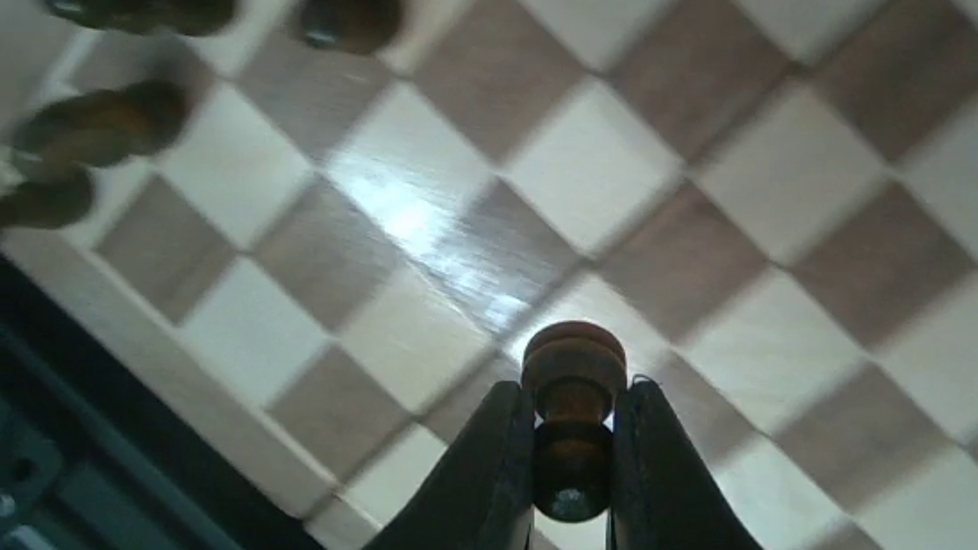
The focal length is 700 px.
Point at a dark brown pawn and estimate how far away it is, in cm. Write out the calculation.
Location: (100, 129)
Edges: (12, 152), (187, 107)
Size in pixels = sqrt((187 - 12)^2 + (152 - 107)^2) = 181 px
Physical size ≈ 3.8 cm
Depth = focal length * physical size / size in pixels = 700 * 3.8 / 181 = 14.7 cm
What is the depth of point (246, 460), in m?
0.18
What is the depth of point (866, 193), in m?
0.15
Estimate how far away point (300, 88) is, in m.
0.16
